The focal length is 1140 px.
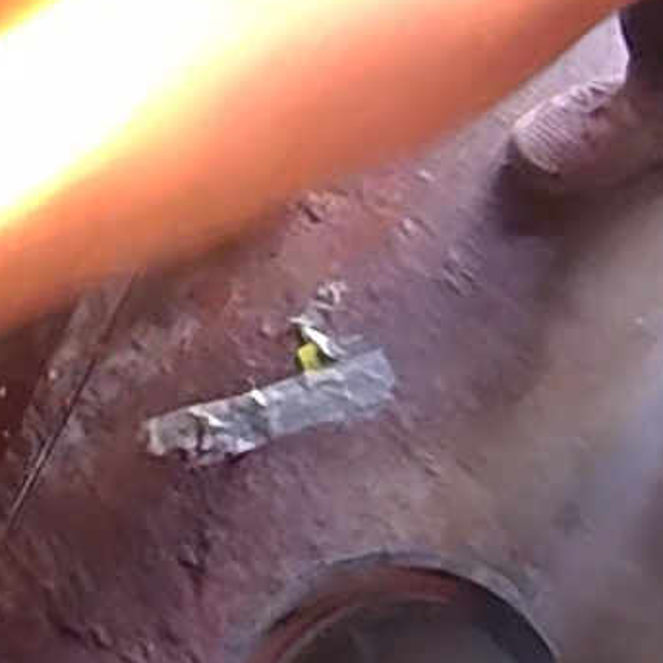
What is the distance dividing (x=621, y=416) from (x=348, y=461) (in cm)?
26.9

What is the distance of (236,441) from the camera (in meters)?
1.136

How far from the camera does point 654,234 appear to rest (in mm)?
1181

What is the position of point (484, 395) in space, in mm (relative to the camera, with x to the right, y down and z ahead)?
(155, 64, 1150)

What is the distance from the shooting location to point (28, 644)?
1077 mm

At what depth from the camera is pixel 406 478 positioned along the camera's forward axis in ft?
3.558

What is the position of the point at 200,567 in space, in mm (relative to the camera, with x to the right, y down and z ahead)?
(-124, 223, 1089)

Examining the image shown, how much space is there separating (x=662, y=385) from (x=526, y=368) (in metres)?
0.137

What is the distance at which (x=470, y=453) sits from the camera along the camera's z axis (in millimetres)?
1115

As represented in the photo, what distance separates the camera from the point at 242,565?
1.081 metres

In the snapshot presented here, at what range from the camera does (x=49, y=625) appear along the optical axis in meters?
1.086

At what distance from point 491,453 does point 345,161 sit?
2.788 feet

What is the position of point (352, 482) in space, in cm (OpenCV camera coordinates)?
(2.1, 14.3, 109.1)

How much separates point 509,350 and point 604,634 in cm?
30.4

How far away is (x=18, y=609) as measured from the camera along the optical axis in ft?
3.584

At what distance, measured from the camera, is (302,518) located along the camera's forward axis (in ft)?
3.566

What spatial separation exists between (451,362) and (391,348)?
2.50 inches
